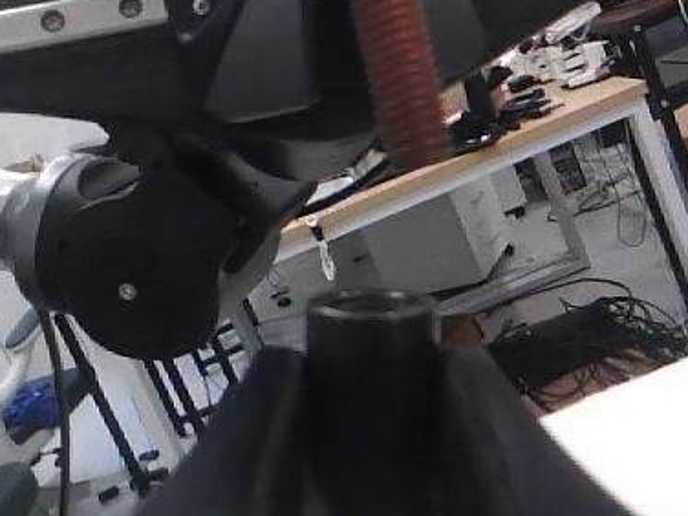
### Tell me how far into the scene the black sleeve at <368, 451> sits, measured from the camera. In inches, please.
The black sleeve at <368, 451> has a depth from the camera of 4.4 inches.

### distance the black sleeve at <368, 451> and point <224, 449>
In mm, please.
The straight-line distance between the black sleeve at <368, 451> and point <224, 449> is 25 millimetres.

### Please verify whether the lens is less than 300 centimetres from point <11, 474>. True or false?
True.

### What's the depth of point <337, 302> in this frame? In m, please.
Relative to the camera, point <337, 302> sits at a depth of 0.116 metres.

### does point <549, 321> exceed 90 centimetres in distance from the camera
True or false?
True.

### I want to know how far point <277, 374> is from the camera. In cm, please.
Relative to the camera, point <277, 374> sits at a depth of 10.9 centimetres.

